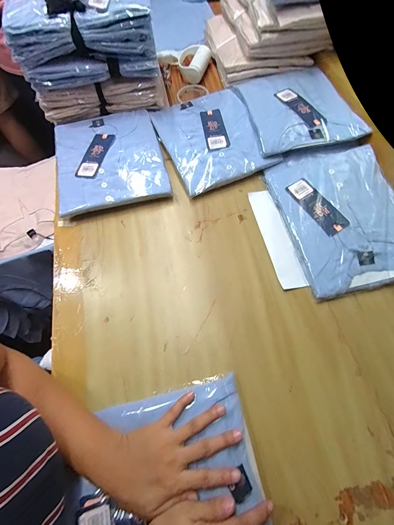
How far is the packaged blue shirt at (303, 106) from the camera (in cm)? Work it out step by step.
Endpoints: (261, 151), (371, 128)
Real size ≈ 23.7 cm
Size in the image = √((371 - 261)² + (151 - 128)²) = 112 px
Focal length ≈ 240 px
Distance = focal length · real size / size in the image = 240 · 23.7 / 112 = 50.8 cm
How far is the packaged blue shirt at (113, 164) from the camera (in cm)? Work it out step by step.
Endpoints: (57, 173), (161, 151)
Real size ≈ 22.2 cm
Size in the image = √((161 - 57)² + (173 - 151)²) = 106 px
Distance = focal length · real size / size in the image = 240 · 22.2 / 106 = 50.3 cm
